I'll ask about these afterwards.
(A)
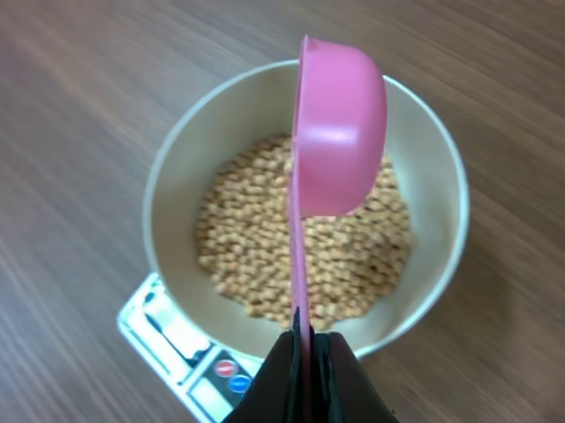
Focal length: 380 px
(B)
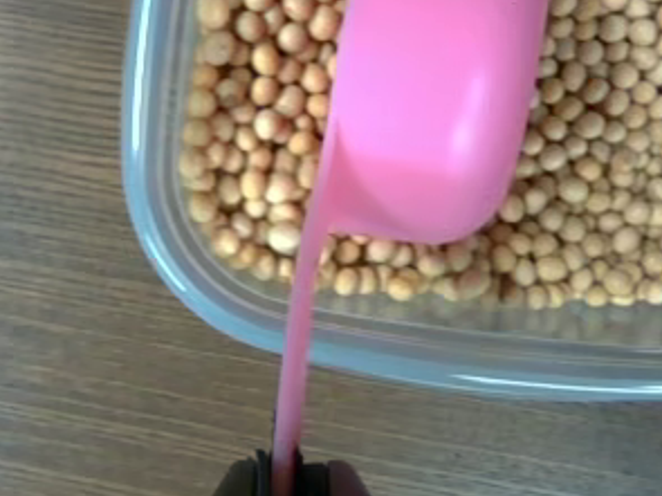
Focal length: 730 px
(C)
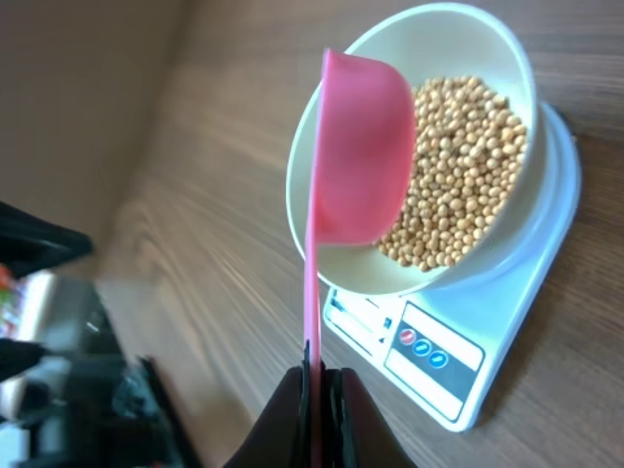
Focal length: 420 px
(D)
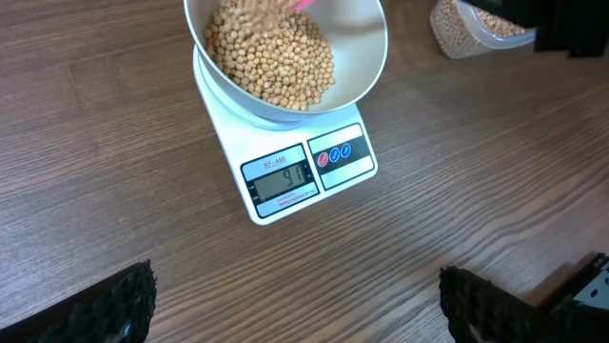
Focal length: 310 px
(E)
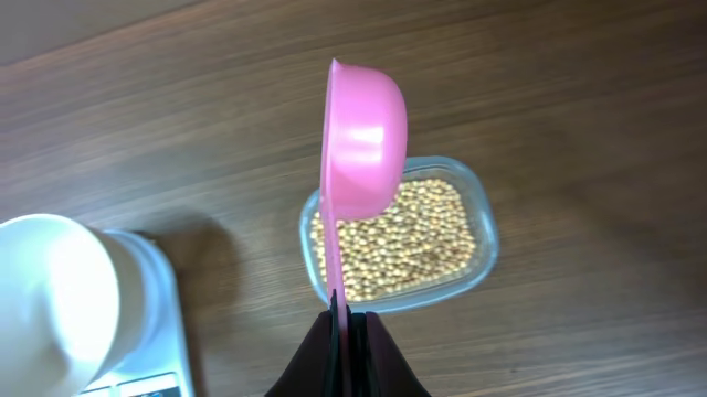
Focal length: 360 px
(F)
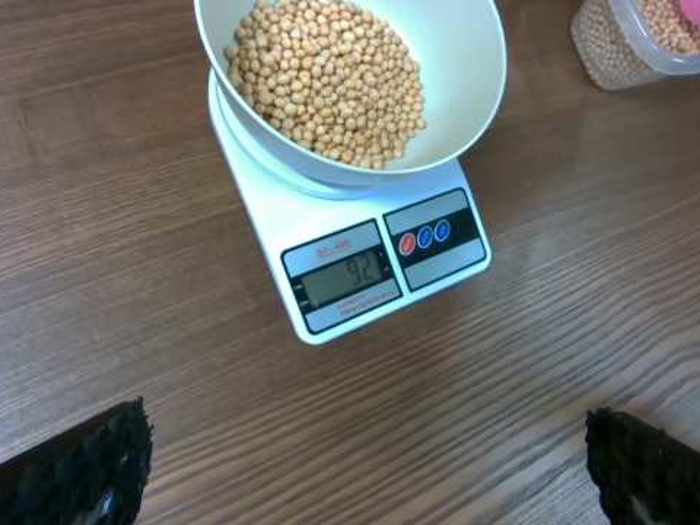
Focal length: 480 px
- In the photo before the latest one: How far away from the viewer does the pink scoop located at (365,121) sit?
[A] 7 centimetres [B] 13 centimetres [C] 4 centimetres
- B
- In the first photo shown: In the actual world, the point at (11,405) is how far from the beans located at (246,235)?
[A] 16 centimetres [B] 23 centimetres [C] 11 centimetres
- B
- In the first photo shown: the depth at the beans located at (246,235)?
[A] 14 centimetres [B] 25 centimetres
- B
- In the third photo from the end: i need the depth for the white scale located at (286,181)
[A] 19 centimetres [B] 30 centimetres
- B
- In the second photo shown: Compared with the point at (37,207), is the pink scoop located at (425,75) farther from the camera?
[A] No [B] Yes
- A
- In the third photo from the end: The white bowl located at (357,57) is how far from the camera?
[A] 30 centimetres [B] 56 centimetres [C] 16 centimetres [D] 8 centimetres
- A
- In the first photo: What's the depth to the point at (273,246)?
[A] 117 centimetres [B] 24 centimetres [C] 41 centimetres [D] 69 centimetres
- B
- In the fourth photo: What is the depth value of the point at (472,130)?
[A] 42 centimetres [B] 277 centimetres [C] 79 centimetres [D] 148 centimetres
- A
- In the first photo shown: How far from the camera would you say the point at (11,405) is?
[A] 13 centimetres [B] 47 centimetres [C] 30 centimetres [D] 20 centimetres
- C
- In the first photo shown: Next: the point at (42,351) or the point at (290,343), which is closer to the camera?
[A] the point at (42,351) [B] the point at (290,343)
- B
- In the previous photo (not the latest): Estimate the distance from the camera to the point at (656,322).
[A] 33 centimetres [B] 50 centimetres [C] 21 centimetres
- A
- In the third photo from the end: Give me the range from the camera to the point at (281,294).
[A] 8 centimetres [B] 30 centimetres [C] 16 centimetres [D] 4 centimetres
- B
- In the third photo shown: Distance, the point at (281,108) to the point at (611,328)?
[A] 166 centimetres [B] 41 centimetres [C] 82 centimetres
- B
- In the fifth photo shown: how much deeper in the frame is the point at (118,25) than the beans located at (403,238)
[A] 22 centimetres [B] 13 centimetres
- B
